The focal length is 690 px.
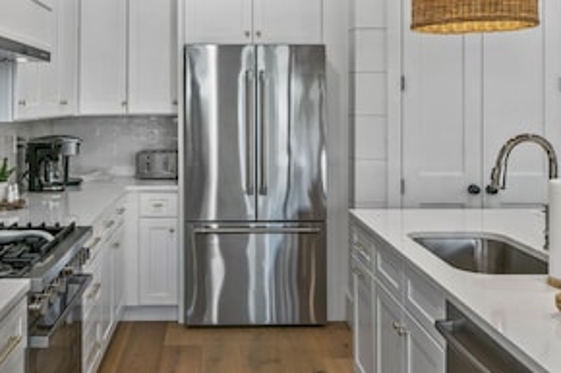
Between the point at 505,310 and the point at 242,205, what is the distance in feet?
8.40

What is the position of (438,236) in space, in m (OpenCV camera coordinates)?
(0.61, 0.19, 2.80)

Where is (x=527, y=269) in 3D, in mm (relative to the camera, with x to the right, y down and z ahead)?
(856, 280, 2558)

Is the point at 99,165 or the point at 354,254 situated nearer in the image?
the point at 354,254

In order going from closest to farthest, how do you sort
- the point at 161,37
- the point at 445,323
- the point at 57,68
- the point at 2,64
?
the point at 445,323 → the point at 2,64 → the point at 57,68 → the point at 161,37

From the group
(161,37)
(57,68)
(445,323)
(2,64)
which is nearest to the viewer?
(445,323)

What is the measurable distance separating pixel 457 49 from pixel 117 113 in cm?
219

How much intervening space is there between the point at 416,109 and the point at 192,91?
137cm

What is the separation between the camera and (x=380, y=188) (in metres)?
4.30

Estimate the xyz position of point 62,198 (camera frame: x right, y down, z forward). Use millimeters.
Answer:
(-1204, 62, 3773)

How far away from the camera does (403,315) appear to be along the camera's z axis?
8.18ft

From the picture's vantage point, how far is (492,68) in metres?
4.26

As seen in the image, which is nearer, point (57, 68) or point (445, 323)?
point (445, 323)

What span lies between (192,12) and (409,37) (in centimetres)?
135

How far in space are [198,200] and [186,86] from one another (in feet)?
2.30

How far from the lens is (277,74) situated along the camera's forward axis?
4.14m

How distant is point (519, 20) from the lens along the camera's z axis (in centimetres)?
223

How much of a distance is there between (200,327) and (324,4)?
2.16m

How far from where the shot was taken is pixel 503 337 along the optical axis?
65.1 inches

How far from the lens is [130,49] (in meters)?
4.46

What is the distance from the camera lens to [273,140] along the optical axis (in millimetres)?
4187

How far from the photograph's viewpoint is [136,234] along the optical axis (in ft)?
14.4

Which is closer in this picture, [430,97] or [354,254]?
[354,254]
